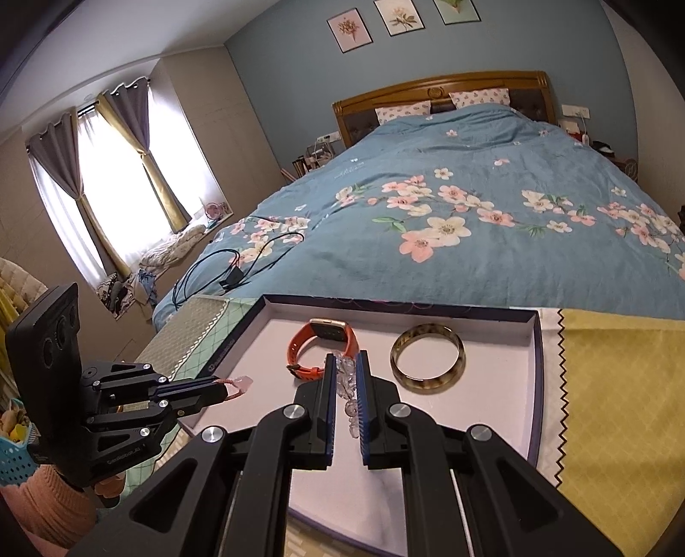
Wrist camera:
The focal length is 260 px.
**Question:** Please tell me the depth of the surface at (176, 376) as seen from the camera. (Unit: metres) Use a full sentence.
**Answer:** The estimated depth of the surface at (176, 376) from the camera is 0.303 metres.

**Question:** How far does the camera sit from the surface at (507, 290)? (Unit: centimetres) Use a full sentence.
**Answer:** The estimated depth of the surface at (507, 290) from the camera is 32.5 centimetres.

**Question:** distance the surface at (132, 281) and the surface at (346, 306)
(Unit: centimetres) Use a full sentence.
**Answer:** Between the surface at (132, 281) and the surface at (346, 306), the distance is 218.7 centimetres.

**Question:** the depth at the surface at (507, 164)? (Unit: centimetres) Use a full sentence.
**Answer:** From the viewpoint of this photo, the surface at (507, 164) is 72.1 centimetres away.

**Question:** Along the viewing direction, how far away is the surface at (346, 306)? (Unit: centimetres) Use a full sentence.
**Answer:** The z-distance from the camera to the surface at (346, 306) is 26.3 centimetres.

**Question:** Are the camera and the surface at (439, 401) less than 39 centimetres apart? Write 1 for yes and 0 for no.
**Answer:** 1

